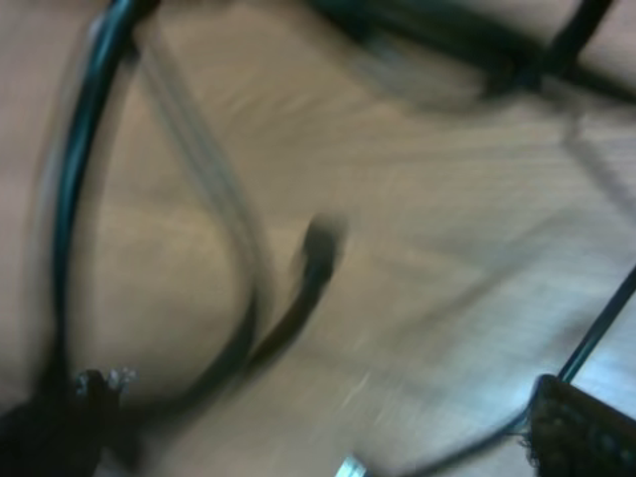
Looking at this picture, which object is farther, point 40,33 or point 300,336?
point 40,33

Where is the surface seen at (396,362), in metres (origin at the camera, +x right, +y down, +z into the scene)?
(0.044, 0.069, 0.239)

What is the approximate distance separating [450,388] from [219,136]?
10.95 inches

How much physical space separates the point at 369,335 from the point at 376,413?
43mm

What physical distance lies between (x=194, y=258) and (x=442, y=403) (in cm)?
20.5

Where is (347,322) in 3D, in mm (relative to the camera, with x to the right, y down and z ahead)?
(18, 50, 260)

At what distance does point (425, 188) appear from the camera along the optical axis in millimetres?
278

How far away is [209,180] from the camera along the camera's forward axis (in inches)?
14.23

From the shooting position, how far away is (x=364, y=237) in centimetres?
28.0

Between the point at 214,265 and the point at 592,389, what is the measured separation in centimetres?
24.4

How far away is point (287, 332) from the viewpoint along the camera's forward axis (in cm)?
27.3

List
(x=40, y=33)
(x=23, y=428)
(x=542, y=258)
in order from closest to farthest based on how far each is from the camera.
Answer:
1. (x=23, y=428)
2. (x=542, y=258)
3. (x=40, y=33)

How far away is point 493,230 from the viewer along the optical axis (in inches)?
9.79

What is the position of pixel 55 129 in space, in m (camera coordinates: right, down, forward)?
(-0.304, -0.126, 0.501)

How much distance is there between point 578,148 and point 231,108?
0.28 m

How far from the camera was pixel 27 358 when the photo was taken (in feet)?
1.17

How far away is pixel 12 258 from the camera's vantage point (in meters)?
0.42

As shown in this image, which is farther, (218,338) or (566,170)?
(218,338)

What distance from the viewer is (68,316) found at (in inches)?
14.08

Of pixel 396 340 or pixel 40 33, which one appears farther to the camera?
pixel 40 33

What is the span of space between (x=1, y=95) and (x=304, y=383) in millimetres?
622

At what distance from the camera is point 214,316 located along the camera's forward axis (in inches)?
11.82

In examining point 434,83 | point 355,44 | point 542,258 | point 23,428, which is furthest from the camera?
point 355,44
